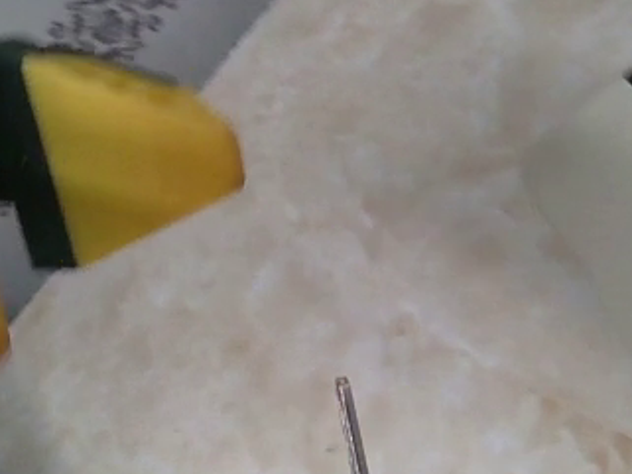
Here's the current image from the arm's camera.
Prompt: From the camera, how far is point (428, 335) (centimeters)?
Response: Roughly 36.8 cm

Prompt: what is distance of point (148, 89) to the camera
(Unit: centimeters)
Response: Roughly 20.8 cm

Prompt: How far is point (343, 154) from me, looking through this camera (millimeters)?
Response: Roughly 494 mm

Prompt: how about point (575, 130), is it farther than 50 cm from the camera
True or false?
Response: False

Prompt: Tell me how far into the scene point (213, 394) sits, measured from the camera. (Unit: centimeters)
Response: Roughly 44.9 cm

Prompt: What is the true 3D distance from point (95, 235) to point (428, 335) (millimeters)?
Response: Roughly 194 mm

